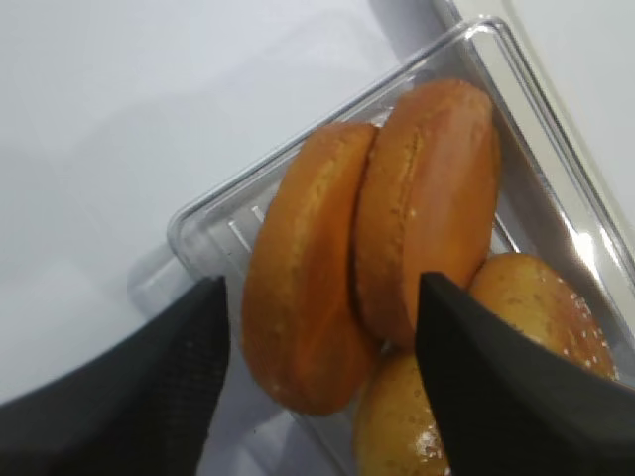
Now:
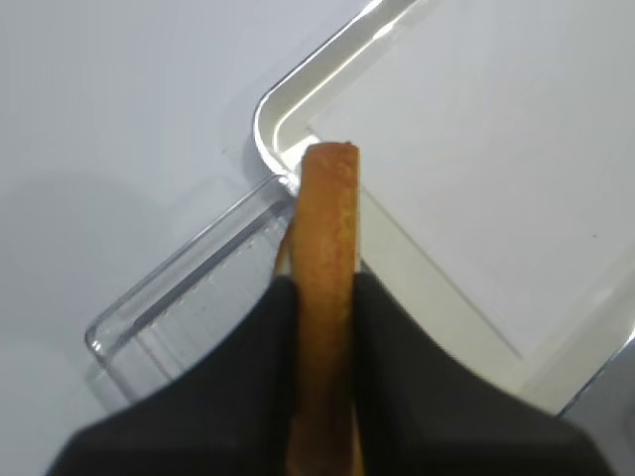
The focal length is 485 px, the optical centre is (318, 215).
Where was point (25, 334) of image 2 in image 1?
[27, 166]
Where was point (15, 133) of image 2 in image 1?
out of view
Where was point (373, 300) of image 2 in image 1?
on the gripper
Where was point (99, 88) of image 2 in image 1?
out of view
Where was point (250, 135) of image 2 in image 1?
out of view
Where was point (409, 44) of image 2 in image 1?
out of view
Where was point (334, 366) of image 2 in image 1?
moved
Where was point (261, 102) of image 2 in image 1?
out of view
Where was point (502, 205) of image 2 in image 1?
out of view
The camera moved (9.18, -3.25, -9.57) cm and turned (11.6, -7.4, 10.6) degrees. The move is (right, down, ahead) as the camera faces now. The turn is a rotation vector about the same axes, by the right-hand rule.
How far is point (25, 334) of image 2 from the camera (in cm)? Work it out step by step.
In image 1: (27, 166)
Lens distortion: small
Without the rotation = (27, 166) rotated by (-11.6, 7.4, -10.6) degrees = (109, 310)
Shift in x = 109 - 25 = 84 px
Pixels from centre = 109 - 318 = -209 px
Depth = (focal length * move right - pixels from centre * move ahead) / shift = (485 * 9.18 - (-209) * (-9.57)) / 84 = (4452.3 - 2000.13) / 84 = 2452.17 / 84 = 29.2 cm
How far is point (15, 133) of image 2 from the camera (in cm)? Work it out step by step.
In image 1: out of view, so can't triangulate
Depth by eye ≈ 30.9 cm
